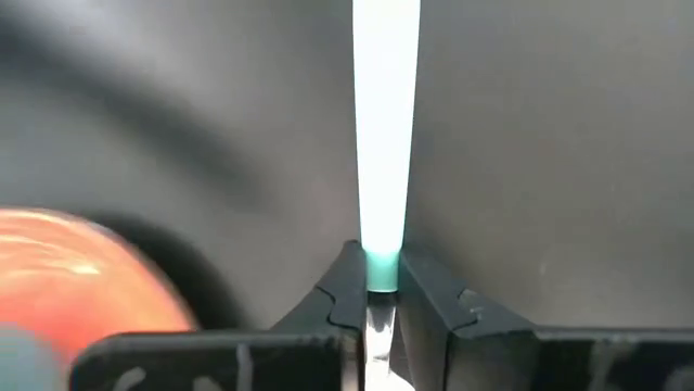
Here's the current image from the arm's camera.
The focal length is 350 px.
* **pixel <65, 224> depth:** 17 centimeters
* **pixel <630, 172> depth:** 16 centimeters
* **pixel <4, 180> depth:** 22 centimeters
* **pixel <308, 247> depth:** 18 centimeters
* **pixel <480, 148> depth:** 17 centimeters
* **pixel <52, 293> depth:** 18 centimeters
